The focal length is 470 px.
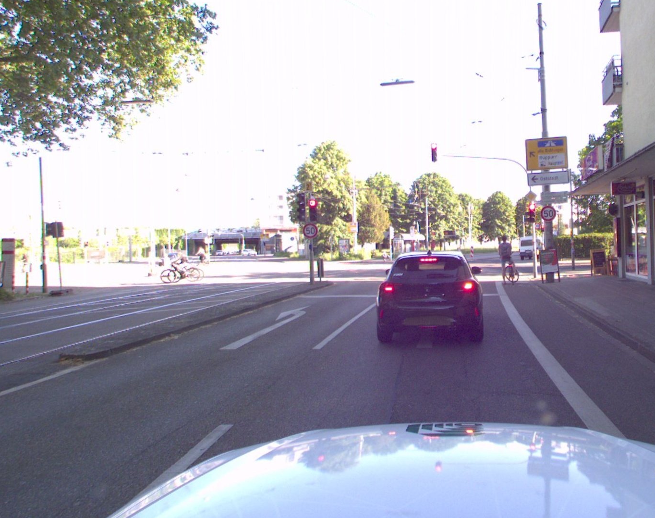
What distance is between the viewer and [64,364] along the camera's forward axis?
7.21 m

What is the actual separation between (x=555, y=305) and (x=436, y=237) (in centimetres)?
6516

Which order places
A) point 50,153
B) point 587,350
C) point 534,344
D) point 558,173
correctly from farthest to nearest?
point 50,153
point 558,173
point 534,344
point 587,350

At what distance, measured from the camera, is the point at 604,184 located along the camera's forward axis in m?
13.7

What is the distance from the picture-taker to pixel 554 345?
6385 mm

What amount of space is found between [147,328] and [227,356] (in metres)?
2.72

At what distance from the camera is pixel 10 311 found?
15823 millimetres

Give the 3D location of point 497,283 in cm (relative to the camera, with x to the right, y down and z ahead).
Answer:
(659, 94, 1704)

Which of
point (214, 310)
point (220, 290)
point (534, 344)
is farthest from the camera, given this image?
point (220, 290)

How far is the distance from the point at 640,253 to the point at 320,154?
51.2 m

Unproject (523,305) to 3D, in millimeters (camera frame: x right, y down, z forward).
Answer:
(4753, 1132, 10516)

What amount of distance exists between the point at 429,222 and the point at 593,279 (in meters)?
60.0

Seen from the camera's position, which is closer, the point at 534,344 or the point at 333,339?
the point at 534,344

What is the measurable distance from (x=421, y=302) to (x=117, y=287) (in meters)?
21.6

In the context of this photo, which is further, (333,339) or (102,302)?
(102,302)

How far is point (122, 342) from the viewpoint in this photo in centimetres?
807

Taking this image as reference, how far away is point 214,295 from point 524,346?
12.4m

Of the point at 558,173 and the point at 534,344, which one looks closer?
the point at 534,344

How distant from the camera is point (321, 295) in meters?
15.0

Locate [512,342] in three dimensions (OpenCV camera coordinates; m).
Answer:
(2.91, 1.31, 6.90)

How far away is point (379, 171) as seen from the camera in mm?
76628

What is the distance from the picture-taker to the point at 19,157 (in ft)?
79.8

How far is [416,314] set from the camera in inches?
272
